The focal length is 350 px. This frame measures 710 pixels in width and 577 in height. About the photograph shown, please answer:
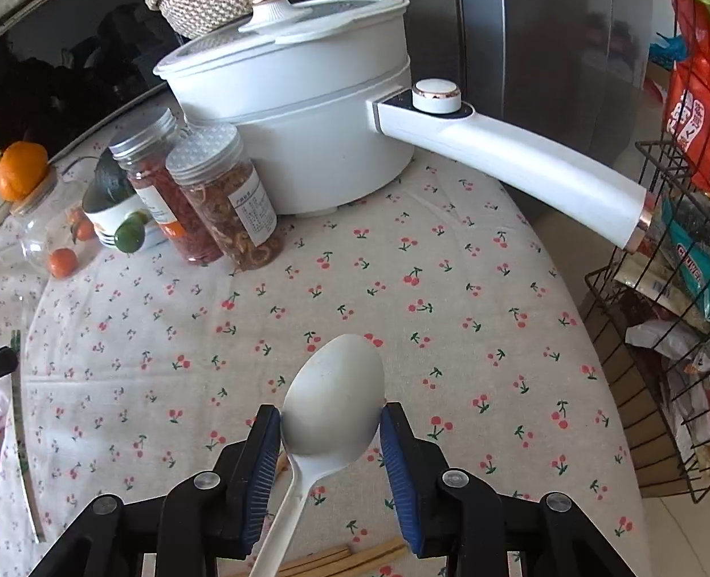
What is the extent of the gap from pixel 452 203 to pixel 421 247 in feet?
0.209

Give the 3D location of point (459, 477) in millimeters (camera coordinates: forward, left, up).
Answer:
(76, -27, -46)

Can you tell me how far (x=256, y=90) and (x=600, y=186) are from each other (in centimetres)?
22.7

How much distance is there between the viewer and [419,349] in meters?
0.230

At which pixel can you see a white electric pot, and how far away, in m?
[296,112], 0.229 m

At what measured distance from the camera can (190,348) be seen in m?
0.257

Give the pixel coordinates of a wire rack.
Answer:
[682,322]

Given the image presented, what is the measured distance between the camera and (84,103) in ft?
1.121

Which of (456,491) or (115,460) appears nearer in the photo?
(456,491)

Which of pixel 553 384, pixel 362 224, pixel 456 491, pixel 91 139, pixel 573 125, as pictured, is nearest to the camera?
pixel 456 491

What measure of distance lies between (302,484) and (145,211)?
30.2 centimetres

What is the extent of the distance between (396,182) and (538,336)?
0.201m

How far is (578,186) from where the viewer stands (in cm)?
16.9

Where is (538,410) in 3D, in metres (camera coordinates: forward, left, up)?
(0.190, -0.117, -0.073)

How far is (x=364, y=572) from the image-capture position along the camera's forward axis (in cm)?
14.7

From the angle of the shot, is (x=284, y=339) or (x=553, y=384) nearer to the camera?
(x=553, y=384)

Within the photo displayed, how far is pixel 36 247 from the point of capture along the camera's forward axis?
0.312m

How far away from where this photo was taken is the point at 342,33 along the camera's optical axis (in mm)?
189

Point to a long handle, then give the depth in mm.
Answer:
(518, 163), 191 mm

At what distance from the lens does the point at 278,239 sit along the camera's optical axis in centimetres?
30.4

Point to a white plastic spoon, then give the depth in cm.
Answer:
[330, 397], 11.9 cm
